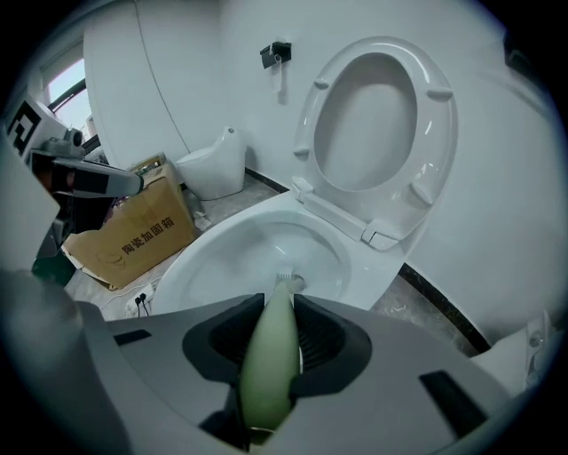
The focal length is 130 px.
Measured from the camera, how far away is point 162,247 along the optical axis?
2.231ft

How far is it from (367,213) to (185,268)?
405 millimetres

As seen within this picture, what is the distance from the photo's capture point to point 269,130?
0.947 m

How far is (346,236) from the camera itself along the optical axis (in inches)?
11.43

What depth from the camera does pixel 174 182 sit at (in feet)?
2.458

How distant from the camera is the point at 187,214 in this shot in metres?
0.787

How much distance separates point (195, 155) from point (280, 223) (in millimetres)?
1109

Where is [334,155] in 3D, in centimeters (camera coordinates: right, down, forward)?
(13.8, -19.5, 31.0)

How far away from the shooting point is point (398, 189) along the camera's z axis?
7.34 inches

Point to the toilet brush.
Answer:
(271, 355)

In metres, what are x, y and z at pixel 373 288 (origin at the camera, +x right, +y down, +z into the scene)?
(0.164, 0.104, 0.200)

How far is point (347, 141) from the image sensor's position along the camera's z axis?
0.277 meters

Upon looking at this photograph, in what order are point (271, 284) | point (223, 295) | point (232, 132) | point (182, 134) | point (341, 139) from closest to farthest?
point (341, 139) < point (223, 295) < point (271, 284) < point (232, 132) < point (182, 134)

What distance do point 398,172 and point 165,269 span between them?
3.645 ft

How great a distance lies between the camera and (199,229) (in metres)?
0.931

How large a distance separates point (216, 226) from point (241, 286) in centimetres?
18.7

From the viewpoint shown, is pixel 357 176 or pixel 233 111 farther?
pixel 233 111

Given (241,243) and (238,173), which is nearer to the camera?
(241,243)
